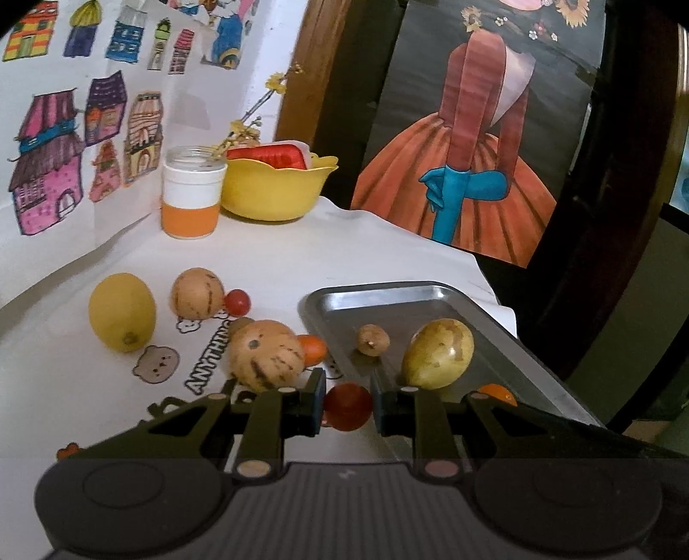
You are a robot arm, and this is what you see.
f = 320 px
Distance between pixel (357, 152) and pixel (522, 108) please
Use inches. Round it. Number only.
19
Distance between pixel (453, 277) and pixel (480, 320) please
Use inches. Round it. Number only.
6
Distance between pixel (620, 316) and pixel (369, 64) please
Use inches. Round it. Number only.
36
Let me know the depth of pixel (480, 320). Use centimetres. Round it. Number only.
34
